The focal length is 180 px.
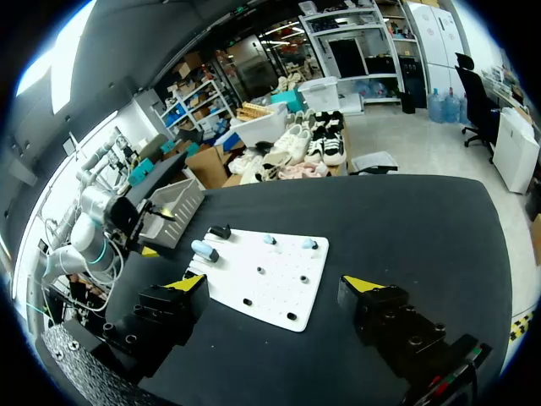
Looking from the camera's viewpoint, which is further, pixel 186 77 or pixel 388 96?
pixel 186 77

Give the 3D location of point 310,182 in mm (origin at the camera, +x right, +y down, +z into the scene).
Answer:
(86, -72, 414)

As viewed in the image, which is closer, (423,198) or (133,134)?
(423,198)

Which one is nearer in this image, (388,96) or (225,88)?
(388,96)

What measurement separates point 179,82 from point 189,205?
405.6cm

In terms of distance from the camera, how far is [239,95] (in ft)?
9.436

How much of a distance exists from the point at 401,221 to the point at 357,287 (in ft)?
0.816

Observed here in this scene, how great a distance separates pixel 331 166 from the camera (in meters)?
0.800

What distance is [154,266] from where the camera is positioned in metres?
0.456

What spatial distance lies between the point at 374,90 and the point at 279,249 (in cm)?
301.8

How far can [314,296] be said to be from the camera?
0.235 meters

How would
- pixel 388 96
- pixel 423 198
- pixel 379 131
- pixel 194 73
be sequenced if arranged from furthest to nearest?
pixel 194 73 > pixel 388 96 > pixel 379 131 > pixel 423 198

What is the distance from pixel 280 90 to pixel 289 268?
1507mm

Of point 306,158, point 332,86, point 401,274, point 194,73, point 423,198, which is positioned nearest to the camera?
point 401,274

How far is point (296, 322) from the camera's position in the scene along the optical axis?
21.7 cm

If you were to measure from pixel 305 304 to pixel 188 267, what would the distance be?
0.998 feet

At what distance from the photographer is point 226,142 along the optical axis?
2083mm

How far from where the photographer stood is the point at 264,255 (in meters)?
0.320

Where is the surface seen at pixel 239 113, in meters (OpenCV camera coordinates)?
(-0.280, -0.795, 1.264)

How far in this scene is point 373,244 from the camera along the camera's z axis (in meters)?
0.253

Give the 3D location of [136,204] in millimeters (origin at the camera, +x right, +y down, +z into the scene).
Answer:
(-1123, -66, 1137)

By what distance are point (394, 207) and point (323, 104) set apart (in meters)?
1.191

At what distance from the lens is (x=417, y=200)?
26.0 cm
